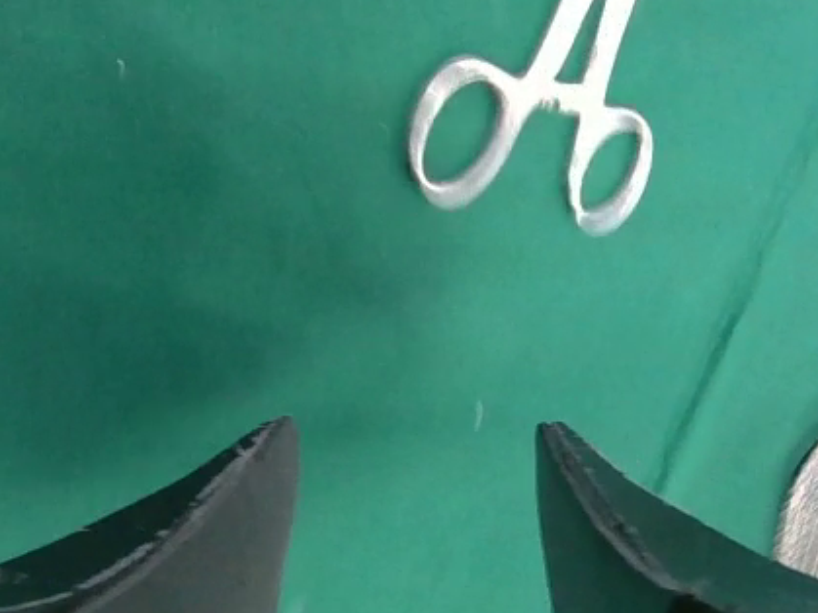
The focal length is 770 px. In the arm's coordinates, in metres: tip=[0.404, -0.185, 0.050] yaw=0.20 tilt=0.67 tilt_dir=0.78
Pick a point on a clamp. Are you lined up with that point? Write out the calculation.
Clamp: at (559, 94)
Spot straight below the gripper: (341, 357)
Error right in the picture ≈ 0.054 m
Error up in the picture ≈ 0.052 m
Picture right, in the arm's axes = (cos(yaw), sin(yaw)) = (cos(0.20), sin(0.20)) = (0.980, 0.199)
Picture up, in the arm's axes = (-sin(yaw), cos(yaw)) = (-0.199, 0.980)
Move = error right × picture right + error up × picture up = 0.054 × (0.980, 0.199) + 0.052 × (-0.199, 0.980) = (0.043, 0.062) m
New position = tip + move = (0.404, -0.185) + (0.043, 0.062) = (0.447, -0.123) m
Distance to move = √(0.043² + 0.062²) = 0.075 m
Lined up (within 0.02 m)? 0.075 ≥ 0.02, so no
